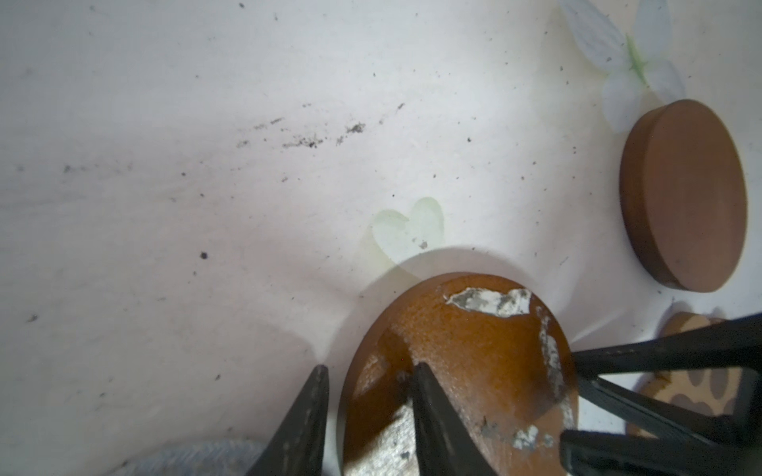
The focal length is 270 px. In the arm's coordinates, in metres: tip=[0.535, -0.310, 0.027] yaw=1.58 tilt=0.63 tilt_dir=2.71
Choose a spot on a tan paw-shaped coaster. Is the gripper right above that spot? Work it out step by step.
Tan paw-shaped coaster: at (681, 389)
Going straight down, the gripper lands at: (369, 383)
Gap right in the image: about 0.187 m
Gap up in the image: about -0.030 m
Image right, in the arm's axes = (cos(yaw), sin(yaw)) = (cos(1.58), sin(1.58)) = (-0.009, 1.000)
Image up, in the arm's axes = (-sin(yaw), cos(yaw)) = (-1.000, -0.009)
Move = gap right * image right + gap up * image up = 0.187 * (-0.009, 1.000) + (-0.030) * (-1.000, -0.009) = (0.028, 0.187) m
New position = tip + move = (0.535, -0.310) + (0.028, 0.187) = (0.563, -0.123) m
Length of the move = sqrt(0.028^2 + 0.187^2) = 0.189 m
Lined up (within 0.02 m)? 0.189 >= 0.02, so no
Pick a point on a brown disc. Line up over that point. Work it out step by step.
Brown disc: at (496, 354)
Going straight down, the gripper lands at: (369, 383)
Gap right in the image: about 0.053 m
Gap up in the image: about 0.005 m
Image right, in the arm's axes = (cos(yaw), sin(yaw)) = (cos(1.58), sin(1.58)) = (-0.009, 1.000)
Image up, in the arm's axes = (-sin(yaw), cos(yaw)) = (-1.000, -0.009)
Move = gap right * image right + gap up * image up = 0.053 * (-0.009, 1.000) + 0.005 * (-1.000, -0.009) = (-0.005, 0.053) m
New position = tip + move = (0.535, -0.310) + (-0.005, 0.053) = (0.530, -0.257) m
Length of the move = sqrt((-0.005)^2 + 0.053^2) = 0.053 m
Lined up before moving (within 0.02 m)? 0.053 >= 0.02, so no
